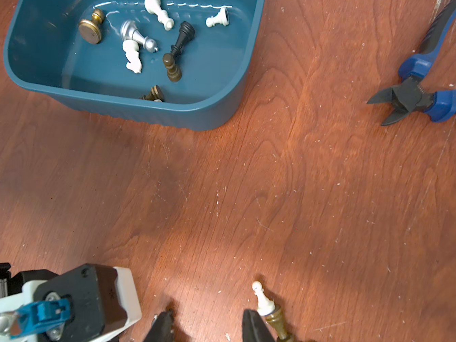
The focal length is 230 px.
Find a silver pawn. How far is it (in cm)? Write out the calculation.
Location: (129, 31)
Endpoints: (122, 24), (151, 52)
Size in pixels = sqrt((151 - 122)^2 + (52 - 24)^2) = 40 px
Real size: about 4.3 cm
Distance from the camera = focal length * real size / size in pixels = 230 * 4.3 / 40 = 24.7 cm
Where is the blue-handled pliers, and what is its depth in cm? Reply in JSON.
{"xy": [446, 103], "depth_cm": 18.0}
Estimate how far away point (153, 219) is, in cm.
23.5
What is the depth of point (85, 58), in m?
0.28
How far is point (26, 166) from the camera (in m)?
0.28
